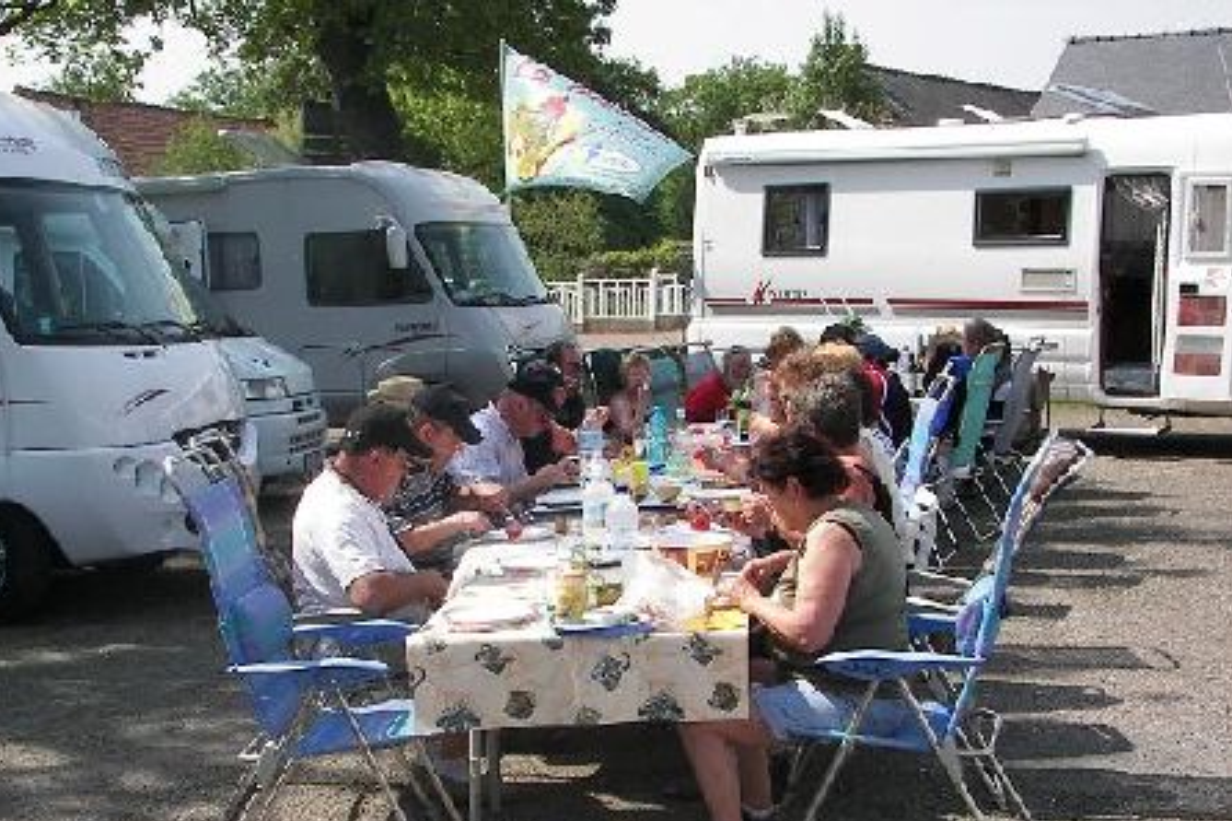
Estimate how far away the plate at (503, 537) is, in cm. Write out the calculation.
Opposite edges: (482, 537), (554, 536)
Actual size ≈ 26.1 cm
Apparent size = √((554 − 482)² + (537 − 536)²) = 72 px
Focal length ≈ 1840 px
Depth = focal length × actual size ÷ apparent size = 1840 × 26.1 ÷ 72 = 667.0 cm
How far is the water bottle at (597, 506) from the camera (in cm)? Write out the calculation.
Opposite edges: (598, 454), (597, 547)
Actual size ≈ 32.1 cm
Apparent size = √((598 − 597)² + (547 − 454)²) = 93 px
Depth = focal length × actual size ÷ apparent size = 1840 × 32.1 ÷ 93 = 635.1 cm
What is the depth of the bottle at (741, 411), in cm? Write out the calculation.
Opposite edges: (740, 388), (740, 440)
Actual size ≈ 29.7 cm
Apparent size = 440 − 388 = 52 px
Depth = focal length × actual size ÷ apparent size = 1840 × 29.7 ÷ 52 = 1050.9 cm
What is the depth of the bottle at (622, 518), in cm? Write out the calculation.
Opposite edges: (622, 491), (622, 553)
Actual size ≈ 20.9 cm
Apparent size = 553 − 491 = 62 px
Depth = focal length × actual size ÷ apparent size = 1840 × 20.9 ÷ 62 = 620.3 cm
